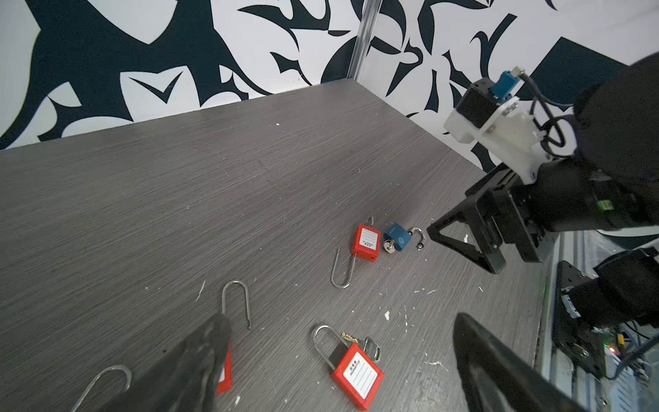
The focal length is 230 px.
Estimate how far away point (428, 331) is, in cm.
32.1
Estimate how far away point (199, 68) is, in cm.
47.1
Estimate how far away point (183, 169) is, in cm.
38.6
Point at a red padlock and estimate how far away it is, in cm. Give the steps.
Pixel: (358, 376)
Edges: (331, 377), (362, 351)
Apparent size = √((362 - 331)² + (377 - 351)²) = 40 px
Real size ≈ 4.2 cm
Distance = focal length · real size / apparent size = 230 · 4.2 / 40 = 24.1 cm
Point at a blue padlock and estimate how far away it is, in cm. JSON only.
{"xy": [396, 236], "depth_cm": 39.5}
